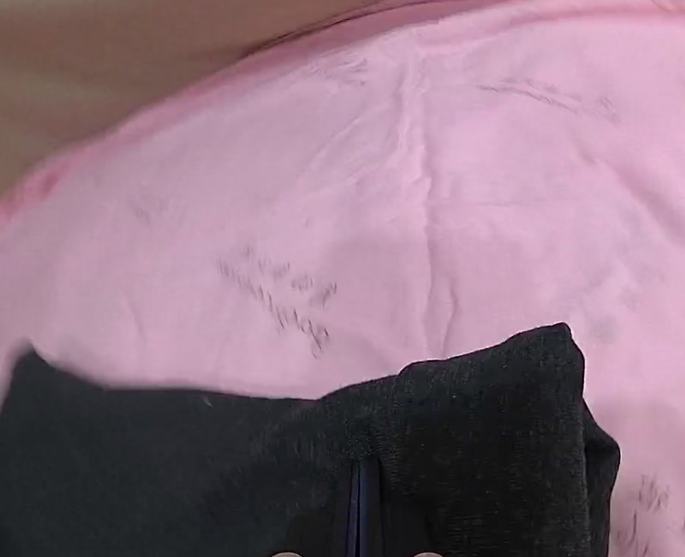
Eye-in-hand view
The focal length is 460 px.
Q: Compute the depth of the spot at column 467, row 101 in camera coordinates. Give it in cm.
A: Maybe 28.1 cm.
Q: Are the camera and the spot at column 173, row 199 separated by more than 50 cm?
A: No.
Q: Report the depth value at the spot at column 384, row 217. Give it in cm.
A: Roughly 23.2 cm from the viewpoint.
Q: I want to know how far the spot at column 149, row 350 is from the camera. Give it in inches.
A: That's 9.1 in.
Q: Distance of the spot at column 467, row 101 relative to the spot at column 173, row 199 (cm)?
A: About 21.5 cm, straight-line.
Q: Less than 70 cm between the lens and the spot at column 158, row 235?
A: Yes.
